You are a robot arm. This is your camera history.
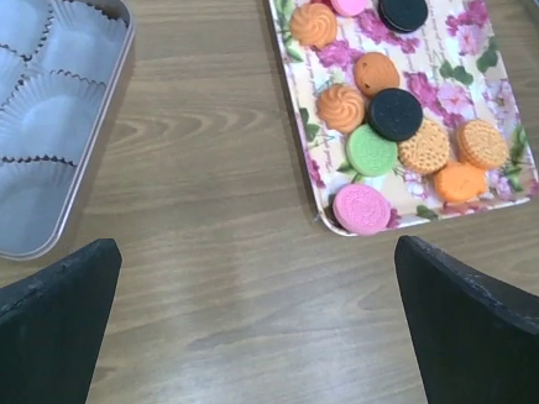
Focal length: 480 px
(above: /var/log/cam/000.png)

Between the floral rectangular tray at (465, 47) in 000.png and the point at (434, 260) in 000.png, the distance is 39.4cm.
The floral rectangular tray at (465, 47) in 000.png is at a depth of 45.5cm.
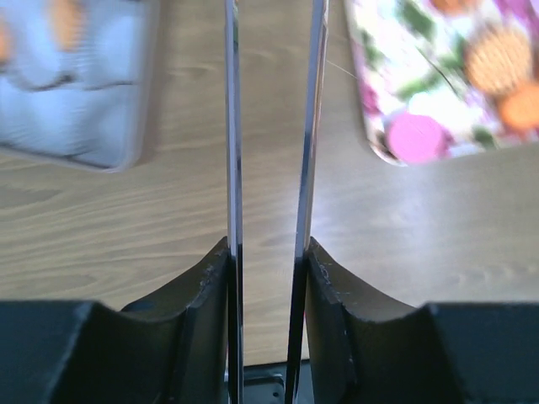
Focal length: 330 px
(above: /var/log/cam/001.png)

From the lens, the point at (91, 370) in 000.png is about 12.7cm away.
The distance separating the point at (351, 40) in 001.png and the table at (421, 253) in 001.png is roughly 20.4cm.
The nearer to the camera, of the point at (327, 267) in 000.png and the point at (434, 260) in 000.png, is the point at (434, 260) in 000.png.
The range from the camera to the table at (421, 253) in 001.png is 31.6cm.
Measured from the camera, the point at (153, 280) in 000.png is 34.4cm away.
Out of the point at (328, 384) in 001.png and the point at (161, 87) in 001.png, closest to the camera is the point at (328, 384) in 001.png.
